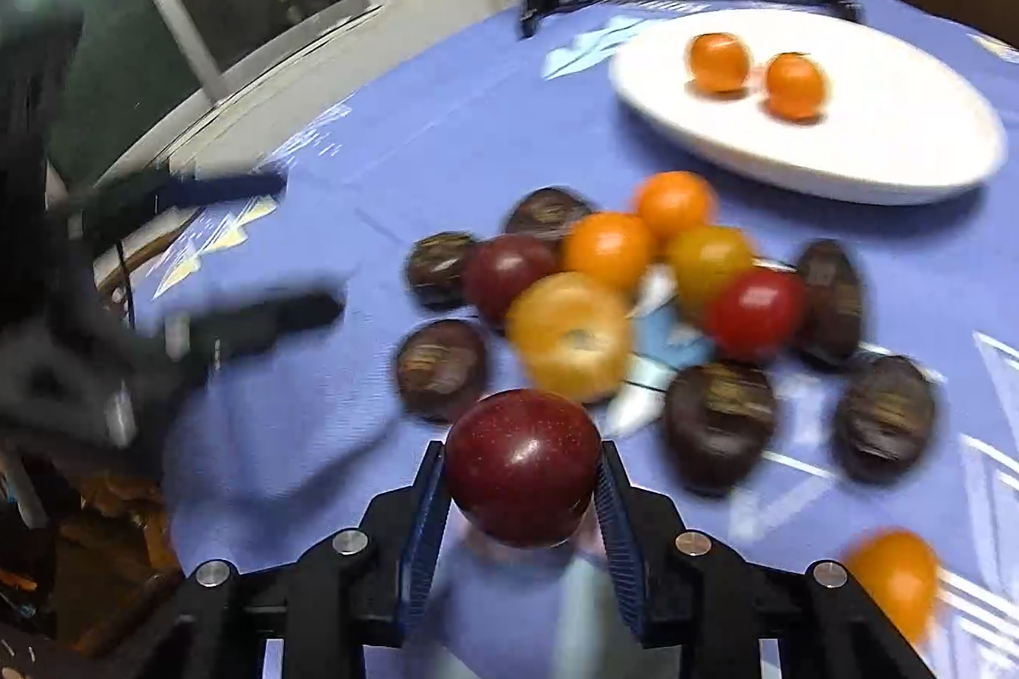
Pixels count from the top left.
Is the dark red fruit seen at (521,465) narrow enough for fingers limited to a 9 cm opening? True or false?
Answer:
True
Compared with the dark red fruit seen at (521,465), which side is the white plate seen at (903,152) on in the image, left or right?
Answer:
Right
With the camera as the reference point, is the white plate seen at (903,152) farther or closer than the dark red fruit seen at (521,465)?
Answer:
Farther
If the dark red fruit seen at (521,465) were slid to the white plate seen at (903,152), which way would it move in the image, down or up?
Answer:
Up
